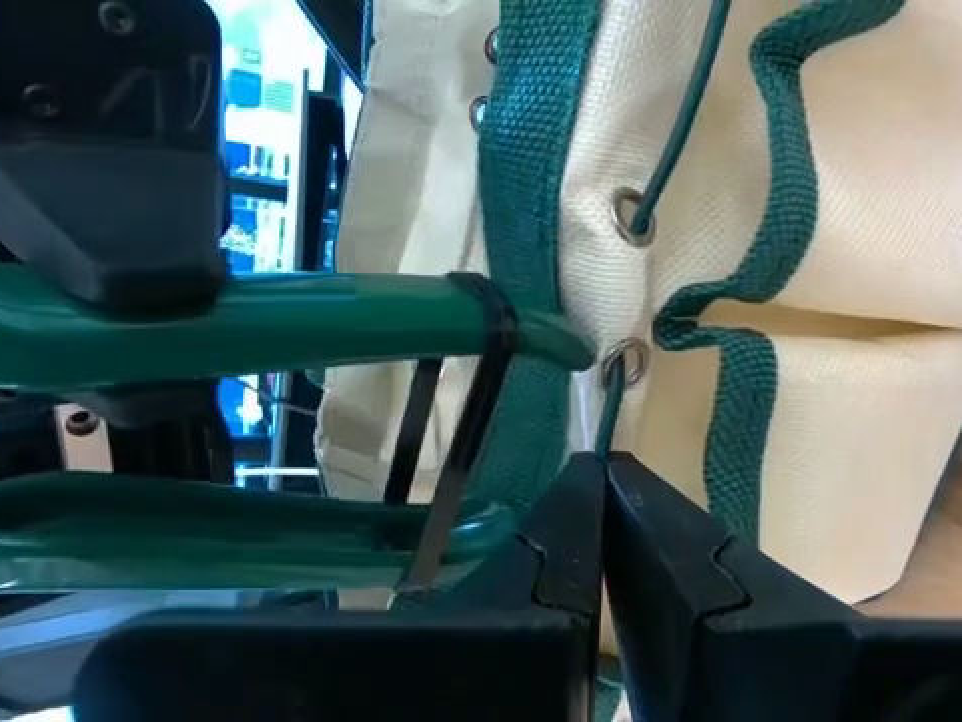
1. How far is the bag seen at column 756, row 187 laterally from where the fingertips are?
Right: 3 centimetres.
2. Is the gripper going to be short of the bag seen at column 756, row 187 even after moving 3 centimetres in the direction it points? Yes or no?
No.
